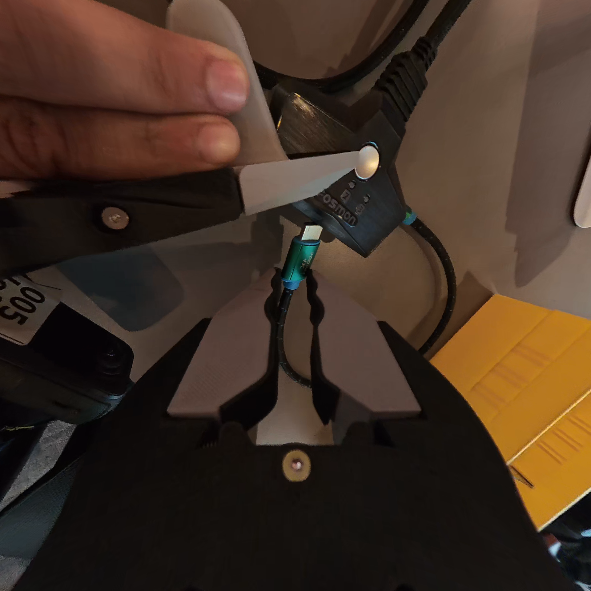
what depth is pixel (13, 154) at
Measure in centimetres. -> Roughly 6.1 cm from the viewpoint.
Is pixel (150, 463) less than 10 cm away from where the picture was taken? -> Yes
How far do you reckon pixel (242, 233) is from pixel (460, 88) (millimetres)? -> My estimate is 175 mm.
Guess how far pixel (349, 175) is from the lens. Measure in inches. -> It's about 4.6 in away.
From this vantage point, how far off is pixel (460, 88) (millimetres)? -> Approximately 166 mm.
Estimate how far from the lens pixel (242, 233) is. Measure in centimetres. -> Somewhere near 16.4 cm.
